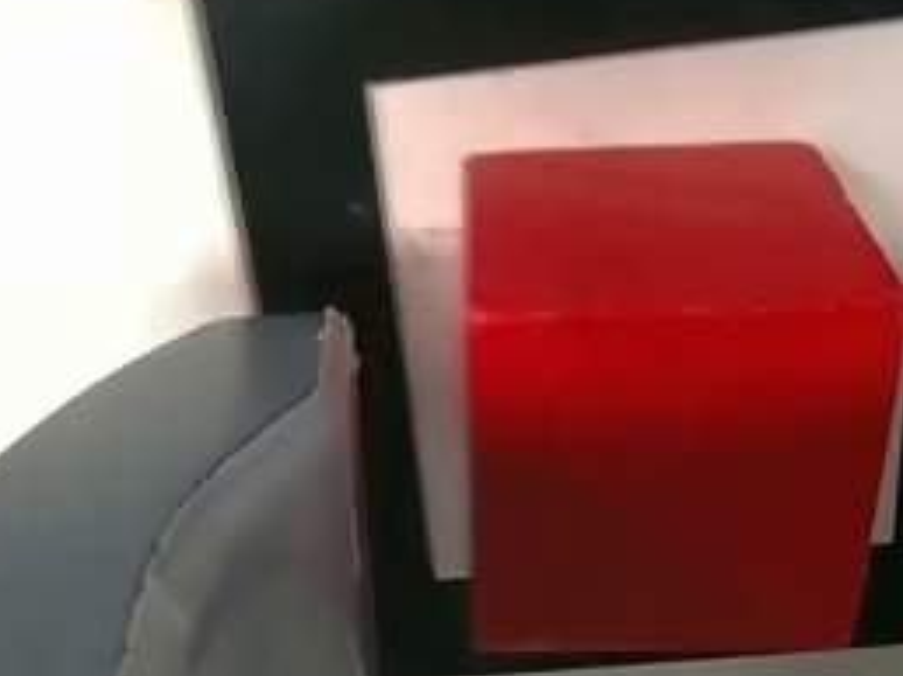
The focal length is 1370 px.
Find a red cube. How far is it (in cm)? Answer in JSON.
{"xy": [684, 345], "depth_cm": 12.2}
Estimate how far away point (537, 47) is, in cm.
14.9
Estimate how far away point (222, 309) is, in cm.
16.9
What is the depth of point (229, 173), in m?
0.159
